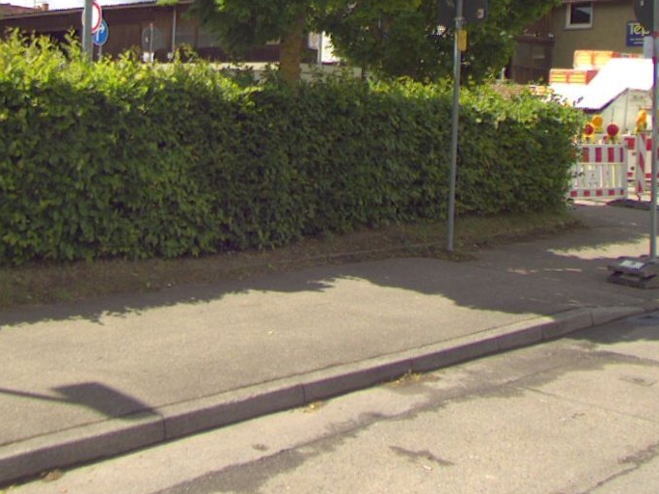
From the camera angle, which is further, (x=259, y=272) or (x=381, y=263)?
(x=381, y=263)

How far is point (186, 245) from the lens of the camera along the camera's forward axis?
854cm

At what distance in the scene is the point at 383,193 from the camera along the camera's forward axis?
34.7ft

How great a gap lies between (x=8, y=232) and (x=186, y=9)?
11.9 ft

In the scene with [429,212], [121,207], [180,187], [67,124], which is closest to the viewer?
[67,124]

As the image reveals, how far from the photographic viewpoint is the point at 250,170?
8836mm

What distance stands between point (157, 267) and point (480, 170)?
541cm

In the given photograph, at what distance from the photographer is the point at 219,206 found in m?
8.63

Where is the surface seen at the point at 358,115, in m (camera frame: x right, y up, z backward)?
(0.28, 1.30, -9.96)

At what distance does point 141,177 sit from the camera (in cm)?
778

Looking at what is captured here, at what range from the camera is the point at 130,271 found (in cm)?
750

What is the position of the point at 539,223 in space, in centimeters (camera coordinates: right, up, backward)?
(257, 32, -1286)

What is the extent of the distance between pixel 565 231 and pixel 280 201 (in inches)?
194

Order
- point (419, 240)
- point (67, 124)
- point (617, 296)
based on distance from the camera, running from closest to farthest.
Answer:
1. point (67, 124)
2. point (617, 296)
3. point (419, 240)

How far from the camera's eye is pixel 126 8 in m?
38.8

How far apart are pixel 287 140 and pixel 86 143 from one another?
231 cm

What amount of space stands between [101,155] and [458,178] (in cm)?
451

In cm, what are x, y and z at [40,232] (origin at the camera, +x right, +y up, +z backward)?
(-220, 8, -710)

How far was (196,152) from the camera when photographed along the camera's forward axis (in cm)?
820

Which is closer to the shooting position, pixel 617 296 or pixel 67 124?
pixel 67 124

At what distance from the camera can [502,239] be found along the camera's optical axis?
1167cm

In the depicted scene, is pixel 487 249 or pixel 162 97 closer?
pixel 162 97

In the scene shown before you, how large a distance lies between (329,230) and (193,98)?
8.01 feet
